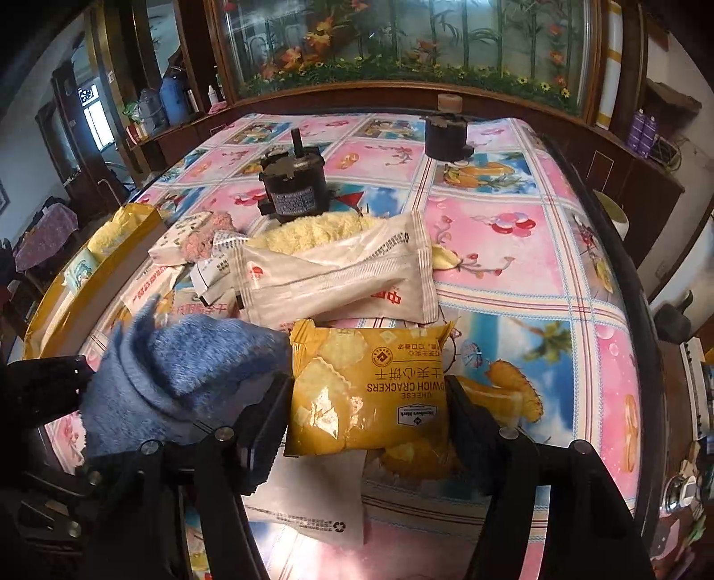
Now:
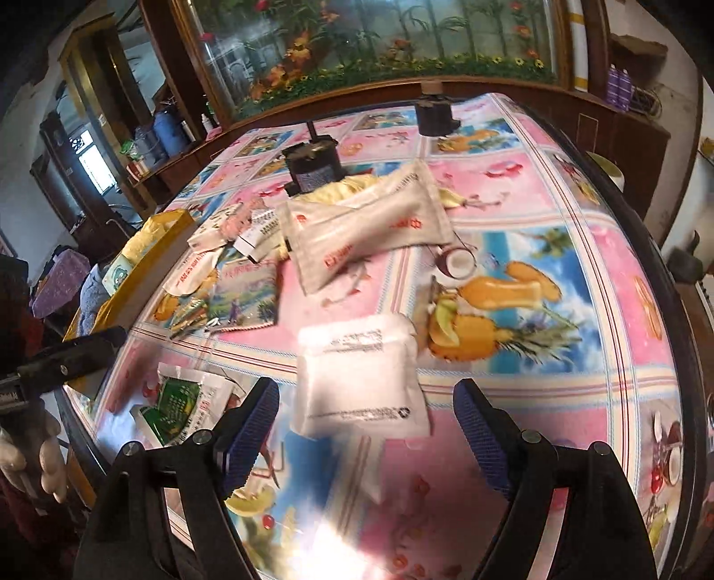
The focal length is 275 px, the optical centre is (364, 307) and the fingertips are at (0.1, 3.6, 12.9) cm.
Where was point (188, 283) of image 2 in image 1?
[144, 302]
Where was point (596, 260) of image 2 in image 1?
[593, 373]
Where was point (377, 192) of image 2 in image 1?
[354, 248]
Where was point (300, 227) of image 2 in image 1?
[255, 283]
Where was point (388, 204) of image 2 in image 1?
[363, 273]
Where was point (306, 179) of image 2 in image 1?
[282, 201]
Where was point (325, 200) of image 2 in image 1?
[292, 243]
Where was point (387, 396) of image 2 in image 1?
[324, 509]
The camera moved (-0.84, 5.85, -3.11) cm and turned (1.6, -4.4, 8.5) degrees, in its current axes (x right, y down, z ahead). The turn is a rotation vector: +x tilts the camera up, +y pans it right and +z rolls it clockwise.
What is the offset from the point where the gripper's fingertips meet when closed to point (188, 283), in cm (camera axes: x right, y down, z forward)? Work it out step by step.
Same point in image 1: (144, 302)
Lens distortion: too large to triangulate
Depth ~ 25.3 cm
Right of the camera ~ -18.9 cm
Down from the camera ~ -2.5 cm
From the fingertips = (right, down, depth) - fingertips = (-18.9, -2.5, 25.3) - (0.1, 3.6, 12.9) = (-19.0, -6.1, 12.4) cm
Between the fingers? no
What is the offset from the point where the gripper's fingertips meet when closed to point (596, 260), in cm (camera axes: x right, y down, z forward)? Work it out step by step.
Same point in image 1: (593, 373)
Lens distortion: too large to triangulate
Depth ~ 14.8 cm
Right of the camera ~ 17.4 cm
Down from the camera ~ -3.5 cm
From the fingertips = (right, down, depth) - fingertips = (17.4, -3.5, 14.8) - (0.1, 3.6, 12.9) = (17.3, -7.1, 1.9) cm
Between the fingers? no
